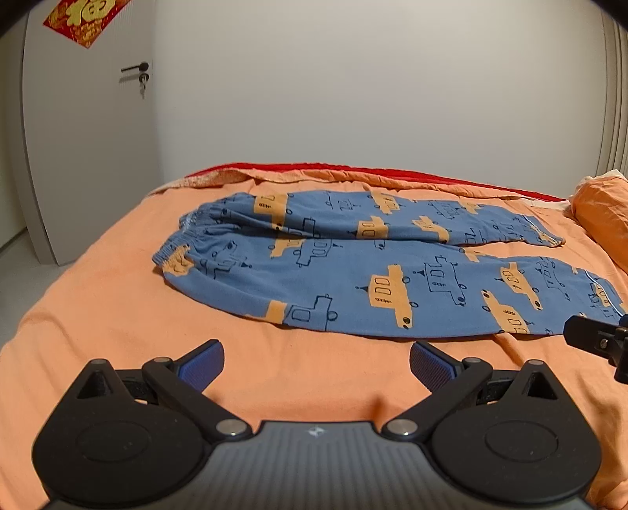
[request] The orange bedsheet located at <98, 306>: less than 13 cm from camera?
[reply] No
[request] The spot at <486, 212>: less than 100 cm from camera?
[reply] Yes
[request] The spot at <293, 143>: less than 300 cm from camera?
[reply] Yes
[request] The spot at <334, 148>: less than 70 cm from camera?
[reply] No
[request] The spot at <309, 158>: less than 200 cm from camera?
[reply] Yes
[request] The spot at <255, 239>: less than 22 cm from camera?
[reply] No
